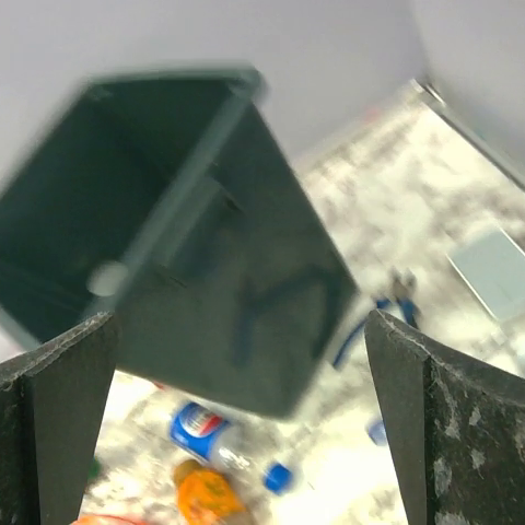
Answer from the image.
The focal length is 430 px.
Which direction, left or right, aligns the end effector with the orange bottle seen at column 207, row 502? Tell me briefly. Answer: Confirmed: left.
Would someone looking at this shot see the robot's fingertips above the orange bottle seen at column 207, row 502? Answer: Yes.
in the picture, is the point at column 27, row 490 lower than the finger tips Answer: Yes.
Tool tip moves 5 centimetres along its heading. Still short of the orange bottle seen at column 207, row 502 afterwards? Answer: No
